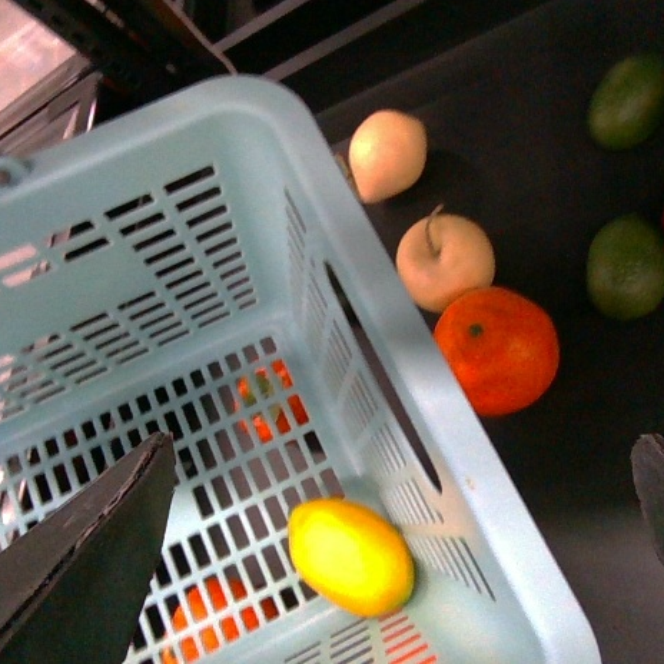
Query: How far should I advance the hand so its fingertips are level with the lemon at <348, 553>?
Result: About 141 mm.
